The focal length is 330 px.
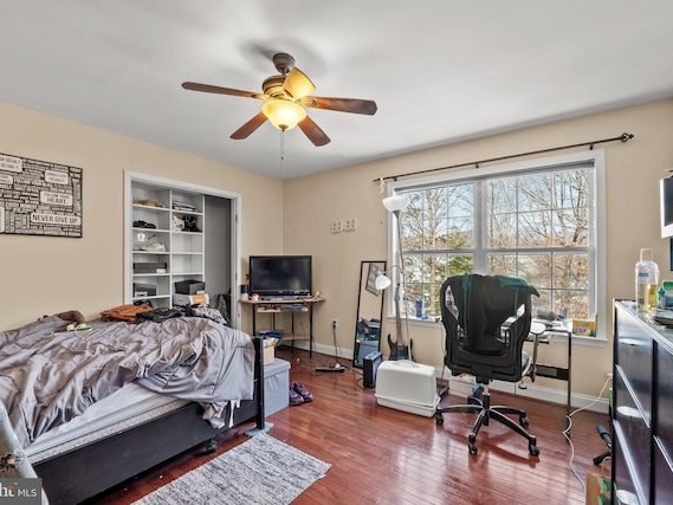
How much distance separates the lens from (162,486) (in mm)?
1827

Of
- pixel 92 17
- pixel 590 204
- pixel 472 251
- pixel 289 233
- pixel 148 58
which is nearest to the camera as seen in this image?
pixel 92 17

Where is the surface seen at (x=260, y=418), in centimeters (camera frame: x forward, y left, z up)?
(242, 56, -122)

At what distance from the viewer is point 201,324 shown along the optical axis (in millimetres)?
2430

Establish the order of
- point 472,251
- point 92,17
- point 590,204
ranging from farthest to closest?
point 472,251 > point 590,204 > point 92,17

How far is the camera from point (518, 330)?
7.04 ft

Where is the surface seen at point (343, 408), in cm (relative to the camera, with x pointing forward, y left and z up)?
(278, -6, -133)

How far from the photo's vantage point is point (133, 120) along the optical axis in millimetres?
2883

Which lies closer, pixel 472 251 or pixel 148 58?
pixel 148 58

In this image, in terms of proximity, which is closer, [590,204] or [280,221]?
[590,204]

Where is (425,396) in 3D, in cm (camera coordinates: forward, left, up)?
(264, -72, -117)

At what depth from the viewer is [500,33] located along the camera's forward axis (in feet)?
5.83

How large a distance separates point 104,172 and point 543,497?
163 inches

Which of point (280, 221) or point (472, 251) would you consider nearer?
point (472, 251)

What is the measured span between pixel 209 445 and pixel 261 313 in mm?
2542

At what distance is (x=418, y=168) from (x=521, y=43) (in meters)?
1.85

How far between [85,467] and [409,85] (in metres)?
2.91

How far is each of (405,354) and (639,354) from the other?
2507 millimetres

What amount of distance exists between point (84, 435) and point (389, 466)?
65.4 inches

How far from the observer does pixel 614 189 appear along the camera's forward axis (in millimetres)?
2653

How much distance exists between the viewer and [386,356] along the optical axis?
12.7 feet

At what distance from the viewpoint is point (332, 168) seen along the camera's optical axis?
4352 mm

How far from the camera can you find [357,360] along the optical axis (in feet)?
12.6
